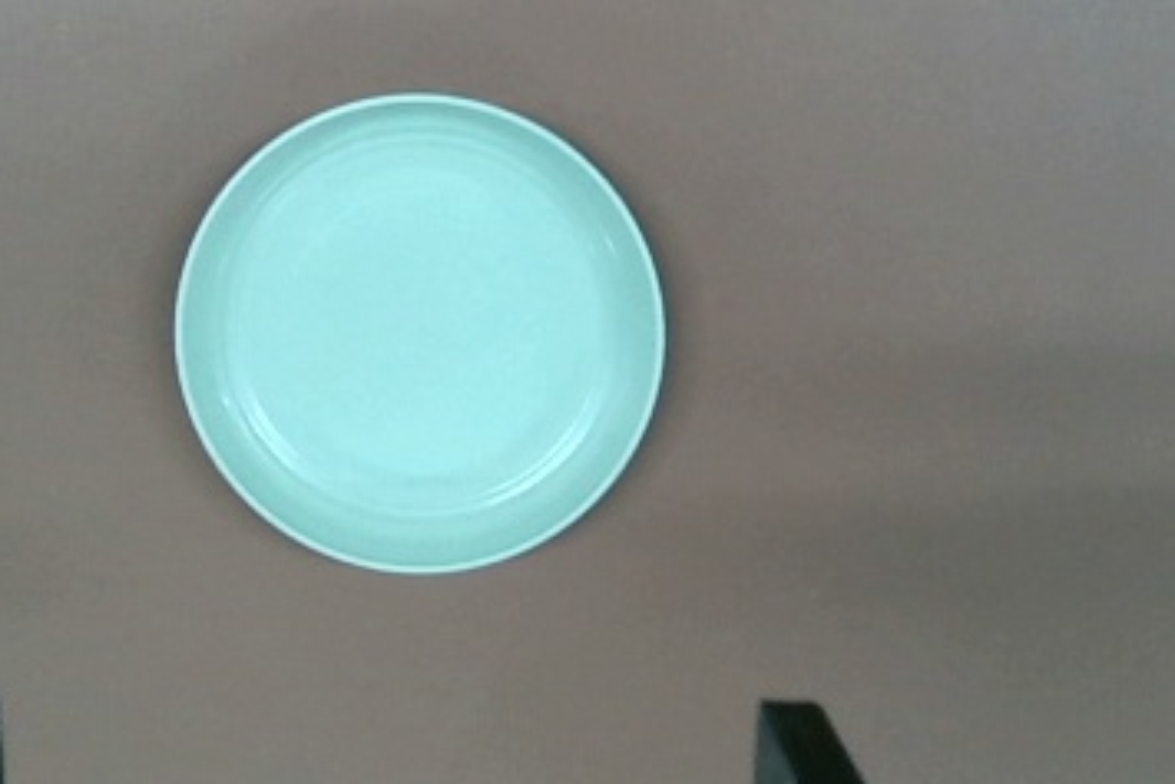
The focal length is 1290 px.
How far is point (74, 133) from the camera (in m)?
0.535
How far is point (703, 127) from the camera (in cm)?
53.0
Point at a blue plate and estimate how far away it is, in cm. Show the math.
Location: (418, 332)
Edge pixels: (249, 163), (591, 505)
Apparent span = √((591 - 249)² + (505 - 163)²) = 484 px
True span ≈ 19.9 cm
Depth = focal length · true span / apparent span = 1290 · 19.9 / 484 = 53.0 cm
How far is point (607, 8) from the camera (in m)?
0.524
